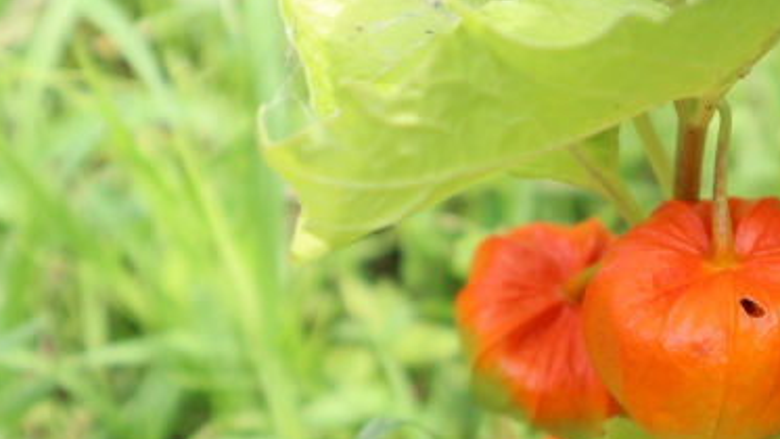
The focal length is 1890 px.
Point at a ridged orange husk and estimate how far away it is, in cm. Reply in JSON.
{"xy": [722, 325], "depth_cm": 31.3}
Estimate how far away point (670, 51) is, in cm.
27.7
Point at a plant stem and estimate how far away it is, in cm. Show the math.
Pixel: (722, 187)
Opposite edges: (720, 260), (724, 101)
Apparent size = sqrt((724 - 720)**2 + (260 - 101)**2) = 159 px
Real size ~ 2.8 cm
Distance from the camera = focal length * real size / apparent size = 1890 * 2.8 / 159 = 33.3 cm
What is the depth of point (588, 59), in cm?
27.2
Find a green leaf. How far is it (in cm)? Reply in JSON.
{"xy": [519, 95], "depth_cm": 28.0}
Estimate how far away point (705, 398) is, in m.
0.317
